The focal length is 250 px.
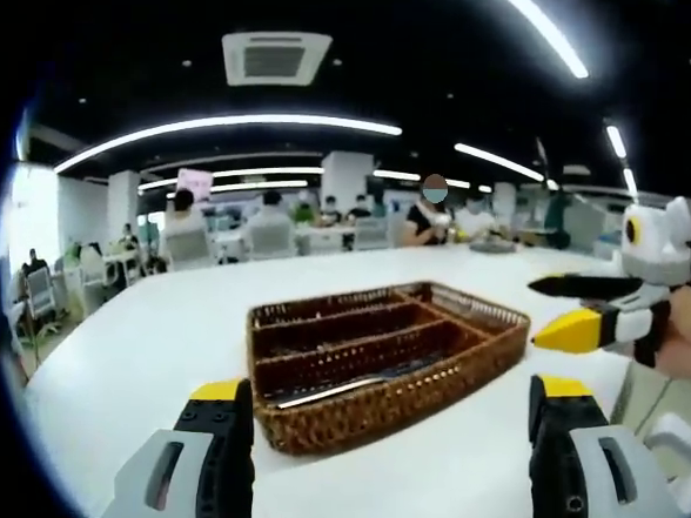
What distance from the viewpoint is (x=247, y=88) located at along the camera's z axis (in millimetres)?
2298

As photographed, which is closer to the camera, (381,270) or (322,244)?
(381,270)

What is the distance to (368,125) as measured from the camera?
10.398ft

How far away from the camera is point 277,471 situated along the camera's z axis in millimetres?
135

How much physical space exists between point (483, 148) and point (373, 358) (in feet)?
14.394

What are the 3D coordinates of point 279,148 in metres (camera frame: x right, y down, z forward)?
(-1.228, -1.956, 4.024)

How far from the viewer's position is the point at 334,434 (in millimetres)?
164

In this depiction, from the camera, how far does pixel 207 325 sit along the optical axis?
40.9 cm

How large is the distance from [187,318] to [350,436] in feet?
1.429

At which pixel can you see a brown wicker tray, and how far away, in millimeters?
(321, 423), 158 millimeters

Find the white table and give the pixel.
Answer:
(146, 350)

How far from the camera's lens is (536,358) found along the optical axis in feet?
0.793

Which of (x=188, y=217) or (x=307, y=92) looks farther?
(x=307, y=92)

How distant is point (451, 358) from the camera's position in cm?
20.2

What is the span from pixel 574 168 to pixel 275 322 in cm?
473.4

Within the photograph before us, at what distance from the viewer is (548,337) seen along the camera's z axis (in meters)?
0.108

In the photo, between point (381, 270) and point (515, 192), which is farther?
point (515, 192)

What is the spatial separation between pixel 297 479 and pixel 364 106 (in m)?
3.507

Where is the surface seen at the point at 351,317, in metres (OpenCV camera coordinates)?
(0.008, 0.082, 0.341)
